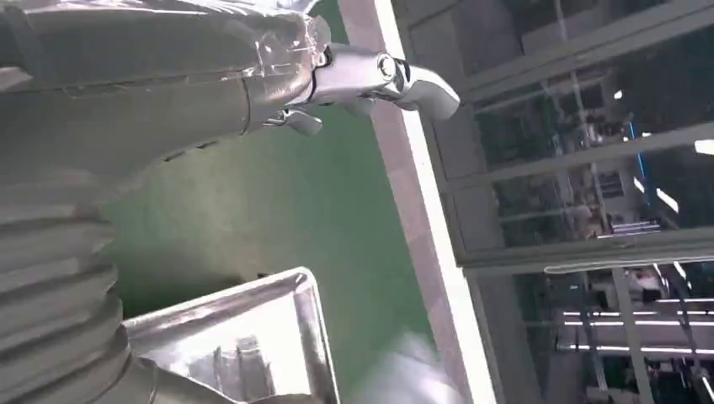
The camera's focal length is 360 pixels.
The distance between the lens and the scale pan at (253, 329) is 29.9 cm.
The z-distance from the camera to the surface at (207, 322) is 27.3 cm.
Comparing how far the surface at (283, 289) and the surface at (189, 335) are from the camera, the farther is the surface at (283, 289).
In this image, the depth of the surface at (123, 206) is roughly 30.1 cm.
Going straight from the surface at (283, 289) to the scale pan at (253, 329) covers 4.0 cm.
